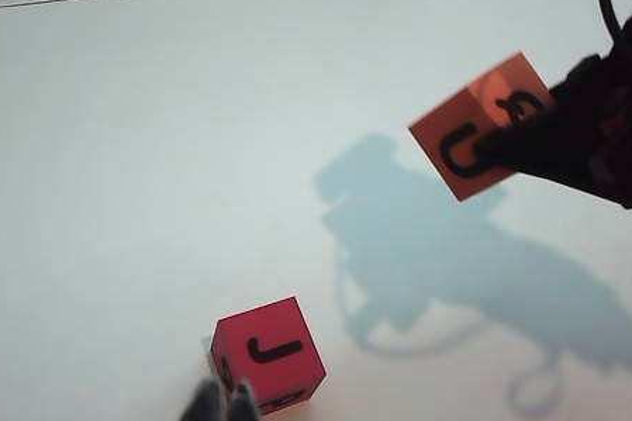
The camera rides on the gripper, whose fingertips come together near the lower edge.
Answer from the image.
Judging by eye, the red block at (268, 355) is 37.8 cm from the camera.
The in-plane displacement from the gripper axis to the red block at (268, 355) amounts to 0.5 cm to the left and 20.9 cm down.
